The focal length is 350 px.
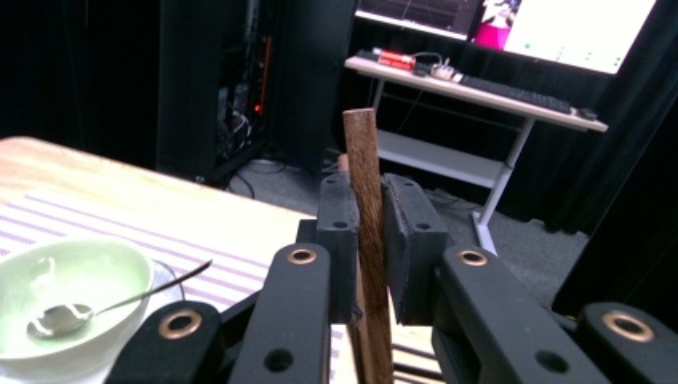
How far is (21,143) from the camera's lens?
56.7 centimetres

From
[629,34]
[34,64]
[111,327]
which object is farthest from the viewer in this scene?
[629,34]

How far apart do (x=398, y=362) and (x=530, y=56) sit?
1.558m

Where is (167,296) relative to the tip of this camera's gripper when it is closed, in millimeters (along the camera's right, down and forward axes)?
(-173, 94, 220)

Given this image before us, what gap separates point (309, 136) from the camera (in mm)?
1757

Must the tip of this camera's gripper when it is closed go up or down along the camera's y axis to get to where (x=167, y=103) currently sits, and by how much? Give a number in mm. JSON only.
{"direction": "up", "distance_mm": 366}

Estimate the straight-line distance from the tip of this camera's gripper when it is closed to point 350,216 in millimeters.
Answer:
30

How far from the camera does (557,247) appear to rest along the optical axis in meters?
1.890

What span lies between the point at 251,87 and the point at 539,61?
142.0 cm

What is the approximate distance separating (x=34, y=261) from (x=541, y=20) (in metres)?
1.751

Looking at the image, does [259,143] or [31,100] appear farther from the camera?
[259,143]

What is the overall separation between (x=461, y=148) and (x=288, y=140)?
3.138 feet

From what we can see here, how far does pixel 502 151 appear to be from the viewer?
1.864 metres

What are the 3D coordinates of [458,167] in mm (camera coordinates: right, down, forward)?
(629, -130, 1818)

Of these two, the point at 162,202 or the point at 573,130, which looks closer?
the point at 162,202

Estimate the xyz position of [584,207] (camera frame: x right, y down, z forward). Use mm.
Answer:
(1402, 86, 1960)

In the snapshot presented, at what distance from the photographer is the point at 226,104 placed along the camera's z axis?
1764mm

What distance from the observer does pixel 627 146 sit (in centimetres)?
178.5

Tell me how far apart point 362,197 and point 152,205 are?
475mm

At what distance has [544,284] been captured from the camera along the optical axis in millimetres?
1573

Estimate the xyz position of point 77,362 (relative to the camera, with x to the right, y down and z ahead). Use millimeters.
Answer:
(-180, 118, 238)

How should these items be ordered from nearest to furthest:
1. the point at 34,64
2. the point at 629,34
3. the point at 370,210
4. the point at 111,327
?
the point at 370,210 < the point at 111,327 < the point at 34,64 < the point at 629,34

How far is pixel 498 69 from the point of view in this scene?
5.705 ft

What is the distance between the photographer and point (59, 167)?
527 mm

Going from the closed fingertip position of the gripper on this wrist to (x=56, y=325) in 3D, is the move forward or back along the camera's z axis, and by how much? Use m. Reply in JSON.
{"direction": "forward", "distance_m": 0.165}

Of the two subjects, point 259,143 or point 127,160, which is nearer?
point 127,160

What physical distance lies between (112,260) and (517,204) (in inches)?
84.05
